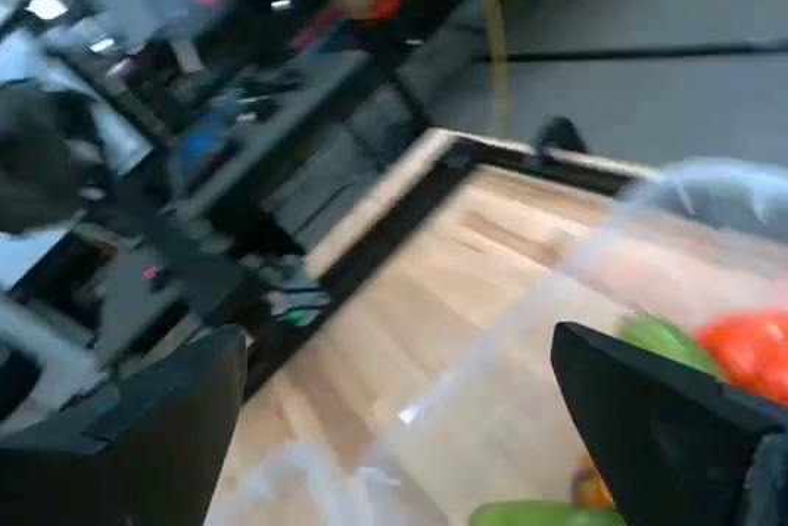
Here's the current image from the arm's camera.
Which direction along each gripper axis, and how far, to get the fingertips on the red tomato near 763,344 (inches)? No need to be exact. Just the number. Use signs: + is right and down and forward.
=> 8, 3, 5
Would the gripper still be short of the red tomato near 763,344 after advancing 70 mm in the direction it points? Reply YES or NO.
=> YES
